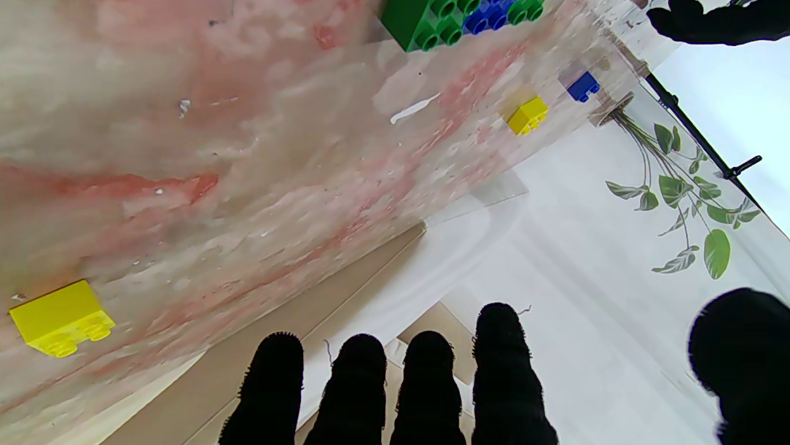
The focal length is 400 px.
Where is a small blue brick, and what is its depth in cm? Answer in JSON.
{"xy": [584, 87], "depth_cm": 48.1}
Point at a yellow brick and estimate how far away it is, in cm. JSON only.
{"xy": [63, 320], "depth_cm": 19.1}
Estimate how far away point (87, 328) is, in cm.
20.3
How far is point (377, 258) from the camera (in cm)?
59.9
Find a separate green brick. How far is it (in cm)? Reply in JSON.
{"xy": [422, 17], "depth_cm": 15.9}
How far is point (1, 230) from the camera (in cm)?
14.3
